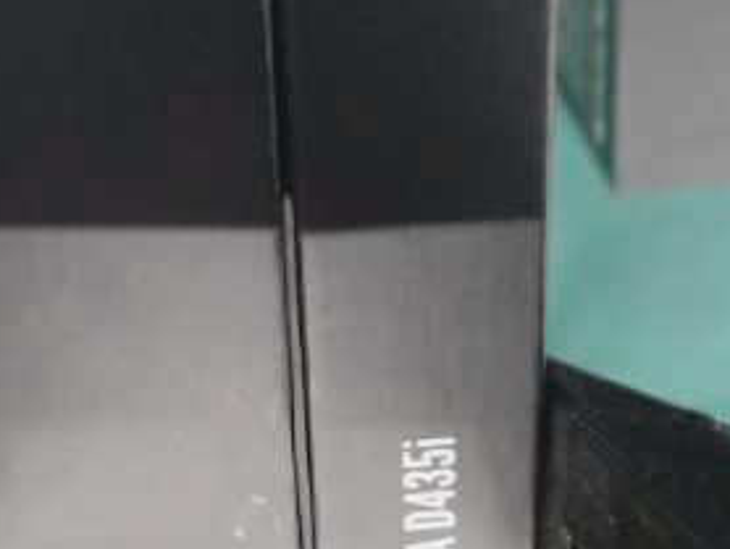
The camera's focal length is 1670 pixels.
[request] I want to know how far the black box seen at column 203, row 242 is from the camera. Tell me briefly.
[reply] Roughly 5.4 inches.
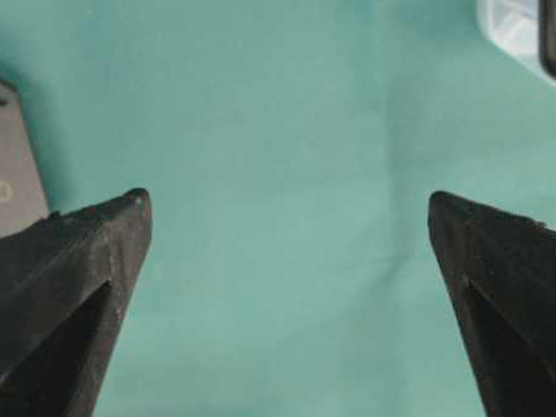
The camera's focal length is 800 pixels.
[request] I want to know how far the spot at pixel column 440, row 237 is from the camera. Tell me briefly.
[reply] Roughly 6.1 inches.
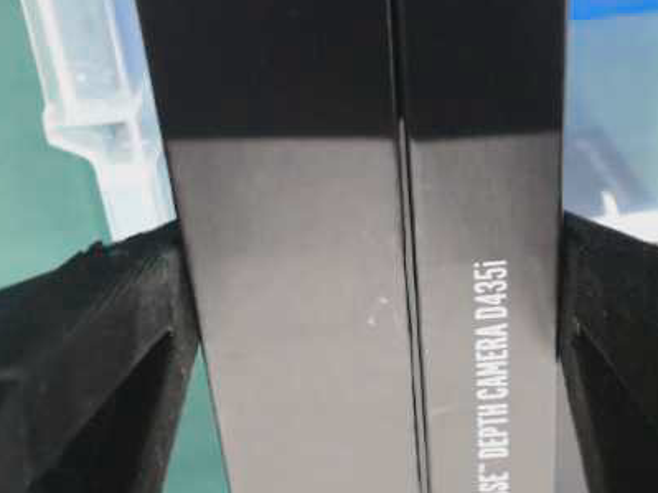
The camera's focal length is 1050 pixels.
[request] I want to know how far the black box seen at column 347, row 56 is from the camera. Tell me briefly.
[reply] Roughly 5.2 inches.
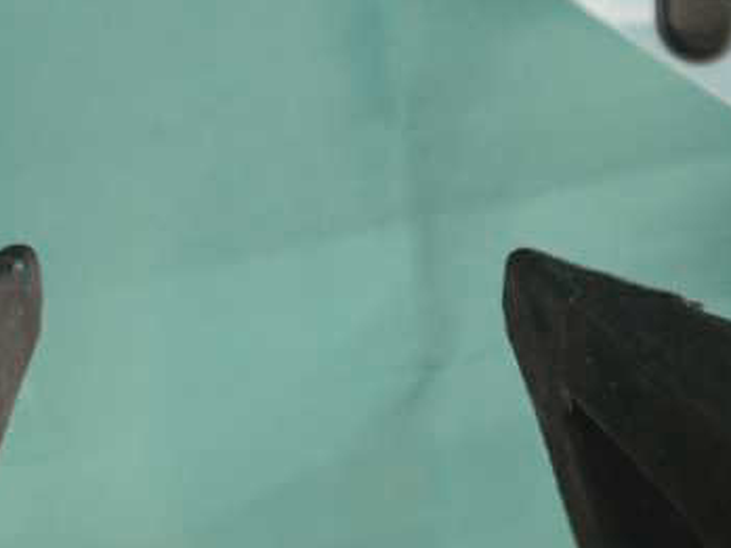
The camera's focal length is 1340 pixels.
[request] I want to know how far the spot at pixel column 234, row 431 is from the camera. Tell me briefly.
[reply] Roughly 18.5 inches.
